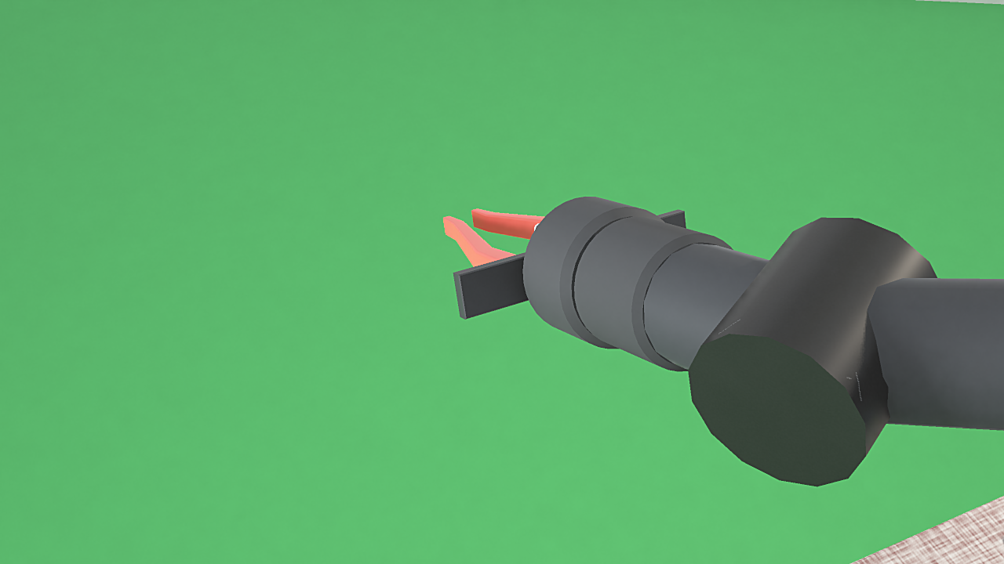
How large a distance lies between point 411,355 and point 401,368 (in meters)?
0.037

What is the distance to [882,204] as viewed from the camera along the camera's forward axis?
2.686 m

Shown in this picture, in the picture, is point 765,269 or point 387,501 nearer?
point 765,269

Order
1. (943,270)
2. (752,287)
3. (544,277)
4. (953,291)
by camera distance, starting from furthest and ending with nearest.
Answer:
(943,270) → (544,277) → (752,287) → (953,291)

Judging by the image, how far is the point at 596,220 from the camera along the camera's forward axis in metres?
0.525

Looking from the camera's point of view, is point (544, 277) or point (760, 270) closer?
point (760, 270)

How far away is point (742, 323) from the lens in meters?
0.406

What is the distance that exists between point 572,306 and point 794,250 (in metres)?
0.118

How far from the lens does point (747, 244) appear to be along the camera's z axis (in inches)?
102.31

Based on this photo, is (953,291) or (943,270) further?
(943,270)

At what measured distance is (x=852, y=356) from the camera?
395 millimetres

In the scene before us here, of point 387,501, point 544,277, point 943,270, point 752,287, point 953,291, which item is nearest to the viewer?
point 953,291

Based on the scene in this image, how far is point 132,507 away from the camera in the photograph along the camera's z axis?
2.137 metres

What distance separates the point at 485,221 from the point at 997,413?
319mm

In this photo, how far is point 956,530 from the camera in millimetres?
968

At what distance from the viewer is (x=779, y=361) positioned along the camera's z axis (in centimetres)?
39.8

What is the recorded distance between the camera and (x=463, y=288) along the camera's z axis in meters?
0.544

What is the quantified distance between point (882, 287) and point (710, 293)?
0.205ft

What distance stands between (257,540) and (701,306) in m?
1.749

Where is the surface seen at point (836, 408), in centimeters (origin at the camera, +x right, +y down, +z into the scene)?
(10.3, 3.9, 39.5)

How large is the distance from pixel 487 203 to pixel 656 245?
87.26 inches

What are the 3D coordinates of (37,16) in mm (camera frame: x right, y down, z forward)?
(-1170, -670, 3236)

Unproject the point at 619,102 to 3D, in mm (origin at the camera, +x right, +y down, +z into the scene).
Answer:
(270, -414, 2955)
